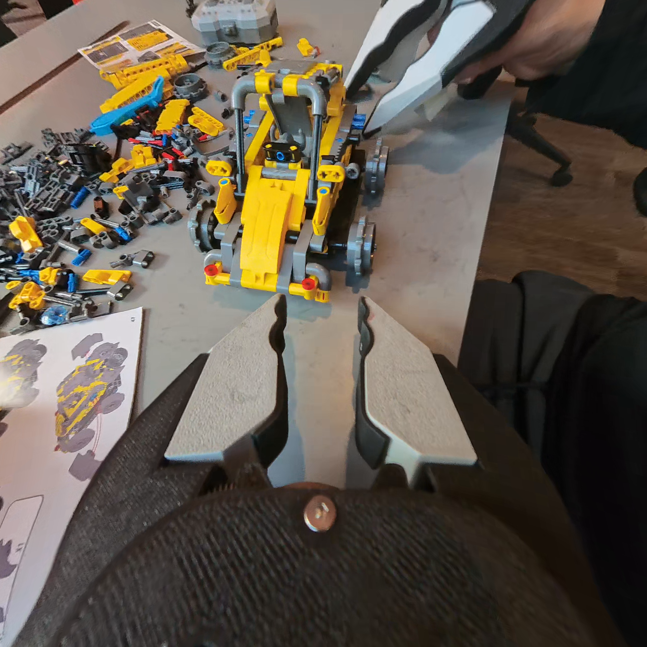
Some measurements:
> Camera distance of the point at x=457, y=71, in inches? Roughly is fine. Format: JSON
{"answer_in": 8}
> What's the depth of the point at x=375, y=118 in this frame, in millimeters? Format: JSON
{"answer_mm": 222}
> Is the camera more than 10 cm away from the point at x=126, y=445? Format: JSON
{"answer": false}
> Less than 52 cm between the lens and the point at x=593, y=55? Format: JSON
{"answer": true}
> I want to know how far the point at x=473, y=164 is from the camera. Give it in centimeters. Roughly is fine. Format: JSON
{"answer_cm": 24}
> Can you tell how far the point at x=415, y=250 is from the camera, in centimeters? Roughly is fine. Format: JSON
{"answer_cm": 20}
